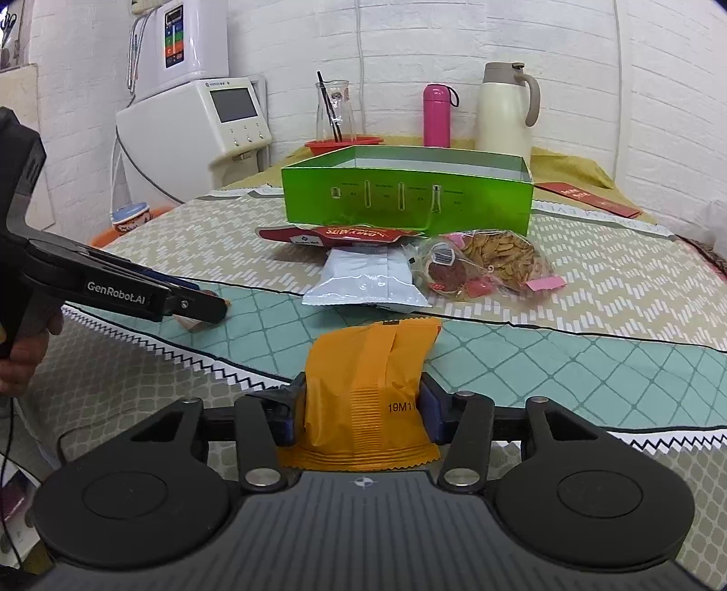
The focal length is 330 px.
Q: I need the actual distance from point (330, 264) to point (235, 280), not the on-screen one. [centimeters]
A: 10.0 cm
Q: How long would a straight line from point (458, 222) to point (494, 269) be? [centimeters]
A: 9.9 cm
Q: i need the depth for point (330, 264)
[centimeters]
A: 24.1 cm
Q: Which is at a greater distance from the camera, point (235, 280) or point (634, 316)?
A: Point (235, 280)
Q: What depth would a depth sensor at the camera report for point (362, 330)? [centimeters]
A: 14.8 cm
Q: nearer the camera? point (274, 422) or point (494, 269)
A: Point (274, 422)
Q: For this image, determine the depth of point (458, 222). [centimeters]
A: 32.2 cm
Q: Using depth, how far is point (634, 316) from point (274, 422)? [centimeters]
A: 26.8 cm
